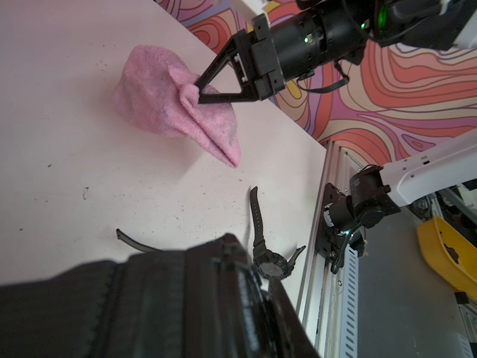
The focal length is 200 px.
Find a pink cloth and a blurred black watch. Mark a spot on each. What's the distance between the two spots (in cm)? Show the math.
Pink cloth: at (154, 99), depth ≈ 24.8 cm
Blurred black watch: at (131, 240), depth ≈ 24.8 cm
Offset in the image plane ≈ 16.7 cm
Depth offset = 24.8 − 24.8 = 0.0 cm
Straight-line distance = √(offset in the image plane² + depth offset²) = √(16.7² + 0.0²) = 16.7 cm
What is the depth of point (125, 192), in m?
0.284
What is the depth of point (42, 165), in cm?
25.4
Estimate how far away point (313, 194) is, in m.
0.484
